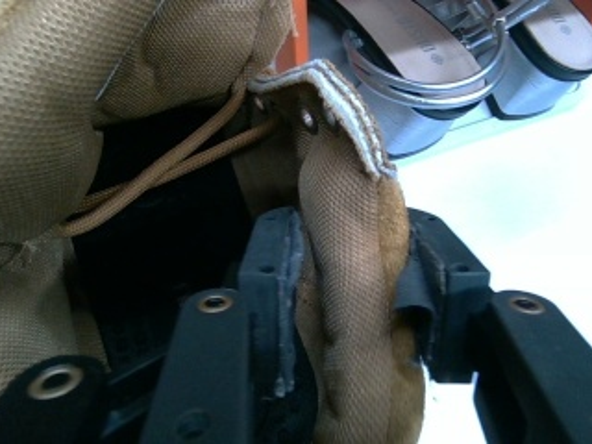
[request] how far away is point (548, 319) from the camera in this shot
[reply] 66 mm
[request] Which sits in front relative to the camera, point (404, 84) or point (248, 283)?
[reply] point (248, 283)
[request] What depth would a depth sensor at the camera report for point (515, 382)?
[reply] 59 mm
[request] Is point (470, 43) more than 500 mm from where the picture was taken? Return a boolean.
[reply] false
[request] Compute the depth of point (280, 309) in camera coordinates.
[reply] 76 mm
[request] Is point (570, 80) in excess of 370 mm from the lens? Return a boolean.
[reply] false
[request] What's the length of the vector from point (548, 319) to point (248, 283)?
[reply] 53 mm
